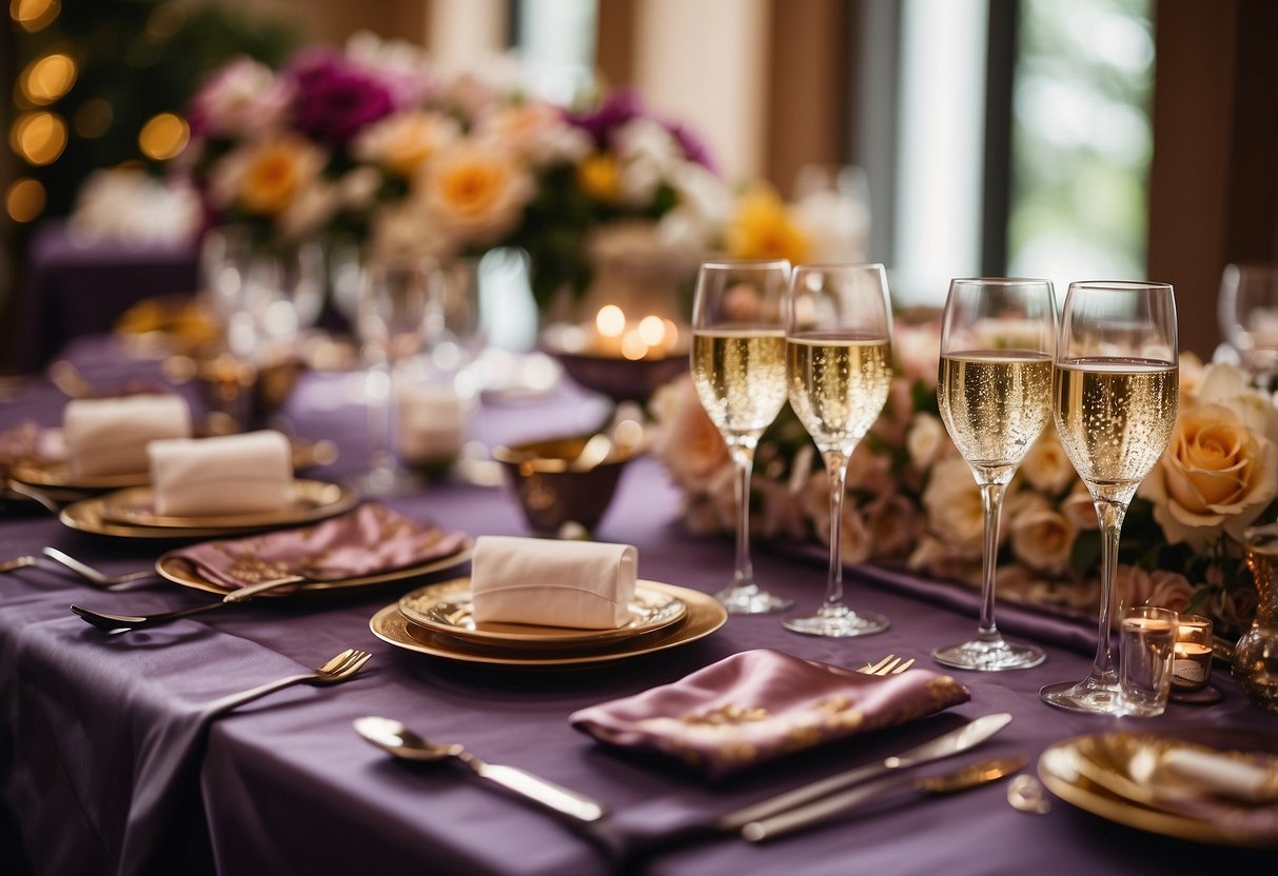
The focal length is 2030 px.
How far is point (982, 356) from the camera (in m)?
1.100
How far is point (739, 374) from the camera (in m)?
1.260
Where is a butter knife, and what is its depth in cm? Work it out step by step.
Position in the image: (875, 790)
Endpoints: (742, 830), (1027, 759)
Span in the image = sqrt((1027 - 742)^2 + (830 - 759)^2) = 294 px
Physical span ≈ 13.4 cm
Distance from the camera = focal length * physical span / span in the image = 2030 * 13.4 / 294 = 92.5 cm
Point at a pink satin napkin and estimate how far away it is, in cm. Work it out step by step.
Position in the image: (764, 710)
Endpoints: (573, 725), (964, 688)
Span in the image = sqrt((964 - 573)^2 + (725 - 688)^2) = 393 px
Physical span ≈ 19.5 cm
Distance from the camera = focal length * physical span / span in the image = 2030 * 19.5 / 393 = 100.7 cm
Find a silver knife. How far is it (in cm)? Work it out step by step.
Position in the image: (870, 770)
Endpoints: (714, 827), (1011, 719)
Span in the image = sqrt((1011 - 714)^2 + (827 - 719)^2) = 316 px
Physical span ≈ 14.8 cm
Distance from the camera = focal length * physical span / span in the image = 2030 * 14.8 / 316 = 95.1 cm
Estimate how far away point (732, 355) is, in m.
1.258
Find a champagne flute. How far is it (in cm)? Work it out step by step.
Position in the image: (1112, 431)
Endpoints: (1093, 710), (1123, 285)
Span in the image = sqrt((1123 - 1093)^2 + (710 - 285)^2) = 426 px
Physical span ≈ 22.0 cm
Distance from the camera = focal length * physical span / span in the image = 2030 * 22.0 / 426 = 104.8 cm
